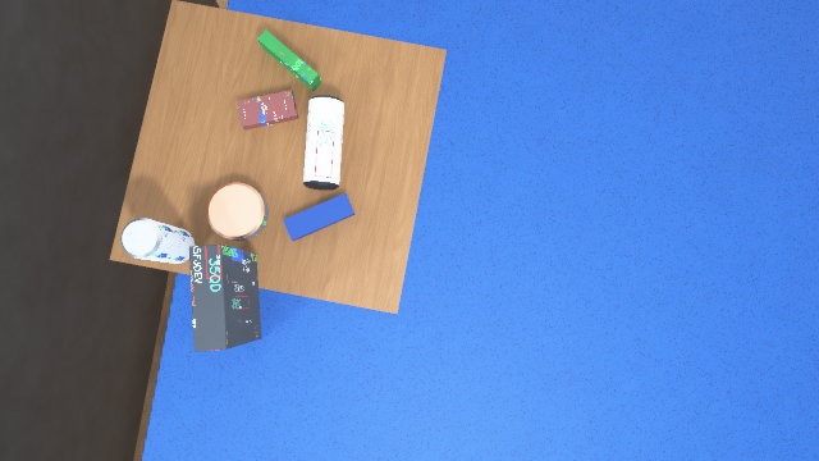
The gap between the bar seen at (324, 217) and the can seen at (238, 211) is 2.5 cm.
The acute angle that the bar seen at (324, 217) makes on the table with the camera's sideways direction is 24°.
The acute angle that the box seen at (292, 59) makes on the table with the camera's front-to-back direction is 53°.
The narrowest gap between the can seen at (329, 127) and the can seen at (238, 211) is 6.4 cm.
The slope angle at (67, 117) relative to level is 90°.
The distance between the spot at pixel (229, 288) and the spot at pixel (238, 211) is 16.4 cm.
